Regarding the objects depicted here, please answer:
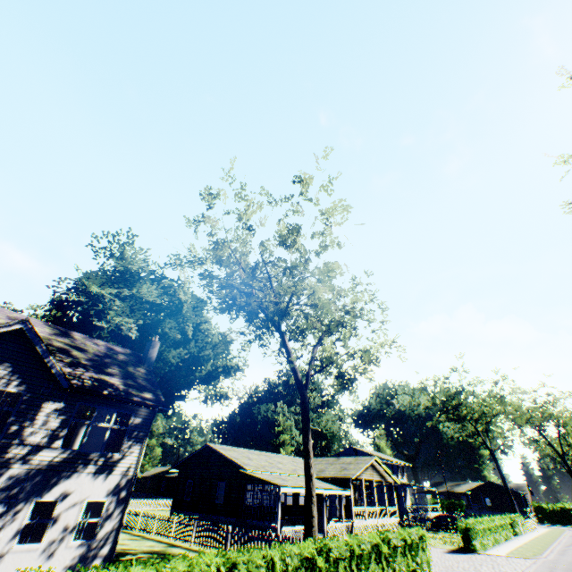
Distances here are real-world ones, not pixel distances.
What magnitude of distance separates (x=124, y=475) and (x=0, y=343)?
28.2 feet

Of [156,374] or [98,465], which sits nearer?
[98,465]

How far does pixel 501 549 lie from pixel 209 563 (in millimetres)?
27949

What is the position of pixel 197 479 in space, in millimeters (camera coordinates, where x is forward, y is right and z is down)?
(28422, -8749, 19229)

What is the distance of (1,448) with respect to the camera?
38.3ft

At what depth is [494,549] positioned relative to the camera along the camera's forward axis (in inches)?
877

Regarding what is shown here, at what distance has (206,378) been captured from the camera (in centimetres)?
5466

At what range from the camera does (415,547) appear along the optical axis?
14008 millimetres

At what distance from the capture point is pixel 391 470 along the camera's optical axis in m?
50.8

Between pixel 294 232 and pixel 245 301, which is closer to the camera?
pixel 294 232

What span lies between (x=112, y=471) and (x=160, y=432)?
243 feet

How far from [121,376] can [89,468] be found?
4.99m

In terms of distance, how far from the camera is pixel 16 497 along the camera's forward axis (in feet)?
37.8

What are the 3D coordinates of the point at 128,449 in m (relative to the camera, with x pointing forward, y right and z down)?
(15.05, -8.30, 8.59)

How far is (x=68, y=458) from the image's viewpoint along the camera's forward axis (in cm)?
1312

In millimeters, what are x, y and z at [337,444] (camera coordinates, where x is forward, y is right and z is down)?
(65250, 11725, 36193)

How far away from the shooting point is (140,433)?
51.7 feet

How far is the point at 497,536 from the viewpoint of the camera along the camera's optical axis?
959 inches

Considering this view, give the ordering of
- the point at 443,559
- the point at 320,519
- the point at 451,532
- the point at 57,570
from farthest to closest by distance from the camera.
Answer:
the point at 451,532 > the point at 320,519 > the point at 443,559 > the point at 57,570

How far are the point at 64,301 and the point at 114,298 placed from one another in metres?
5.63

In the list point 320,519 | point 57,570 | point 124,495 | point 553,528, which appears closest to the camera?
point 57,570

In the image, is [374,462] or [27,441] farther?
[374,462]

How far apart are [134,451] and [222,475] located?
47.5 feet
